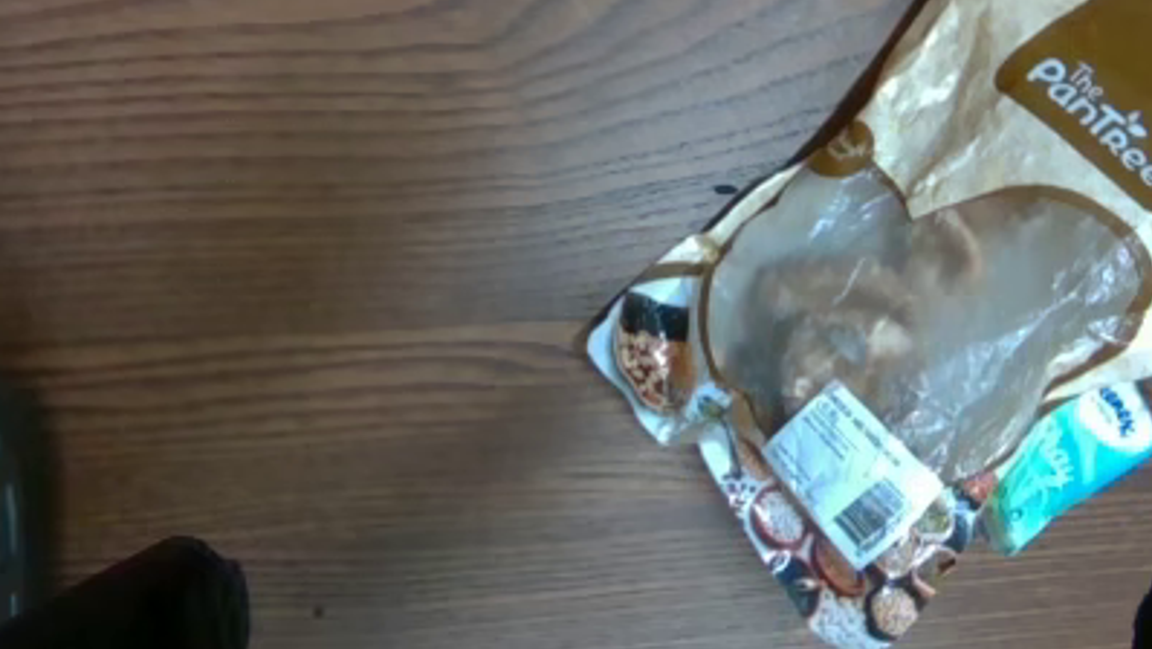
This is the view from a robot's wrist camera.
| the white label sticker est. width | 49 millimeters |
| lens-to-white label sticker distance | 291 millimeters |
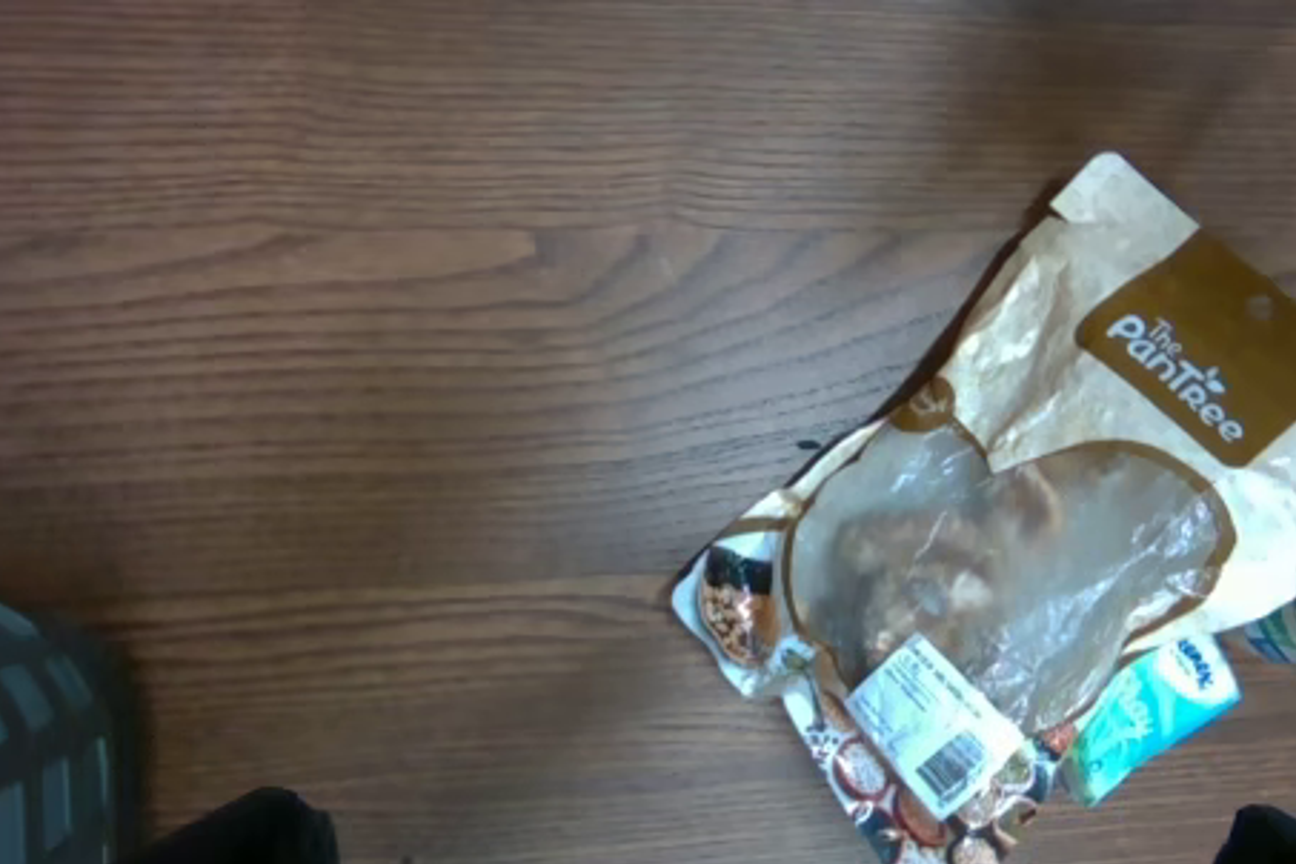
| lens-to-white label sticker distance | 291 millimeters |
